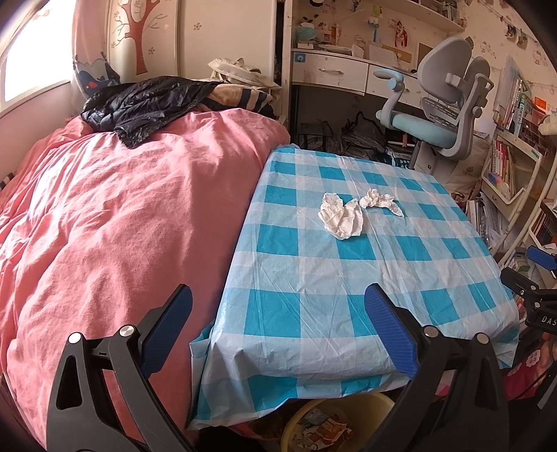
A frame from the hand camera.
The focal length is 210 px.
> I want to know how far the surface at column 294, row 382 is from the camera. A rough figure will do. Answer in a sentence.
The depth of the surface at column 294, row 382 is 19 cm.
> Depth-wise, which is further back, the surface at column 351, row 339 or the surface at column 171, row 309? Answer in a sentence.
Given the surface at column 351, row 339 and the surface at column 171, row 309, the farther one from the lens is the surface at column 351, row 339.
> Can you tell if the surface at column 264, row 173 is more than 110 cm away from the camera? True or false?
False
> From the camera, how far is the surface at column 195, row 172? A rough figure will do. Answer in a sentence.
In camera coordinates, the surface at column 195, row 172 has a depth of 33 cm.
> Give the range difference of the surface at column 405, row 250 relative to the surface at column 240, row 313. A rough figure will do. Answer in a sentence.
Subtracting the depth of the surface at column 240, row 313 from that of the surface at column 405, row 250 gives 9 cm.
